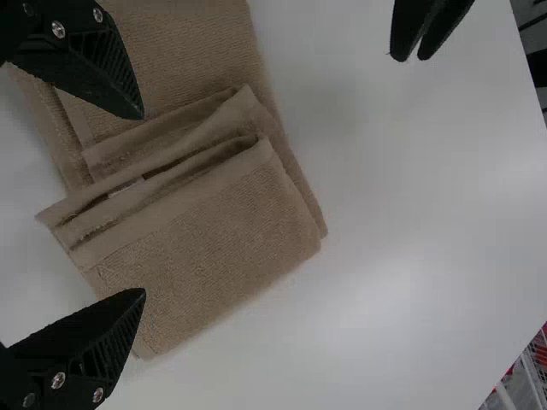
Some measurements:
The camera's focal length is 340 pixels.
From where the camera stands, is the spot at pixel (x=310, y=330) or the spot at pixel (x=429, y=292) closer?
The spot at pixel (x=310, y=330).
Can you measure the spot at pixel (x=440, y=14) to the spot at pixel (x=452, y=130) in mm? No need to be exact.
~188 mm.
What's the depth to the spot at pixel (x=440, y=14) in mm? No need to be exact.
~283 mm.
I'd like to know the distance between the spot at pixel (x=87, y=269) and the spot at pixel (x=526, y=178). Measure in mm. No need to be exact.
~586 mm.
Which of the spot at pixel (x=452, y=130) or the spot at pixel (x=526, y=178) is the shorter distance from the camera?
The spot at pixel (x=452, y=130).
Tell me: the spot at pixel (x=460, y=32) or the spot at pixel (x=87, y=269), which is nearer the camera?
The spot at pixel (x=87, y=269).
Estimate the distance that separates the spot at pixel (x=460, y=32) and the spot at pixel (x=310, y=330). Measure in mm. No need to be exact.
~425 mm.
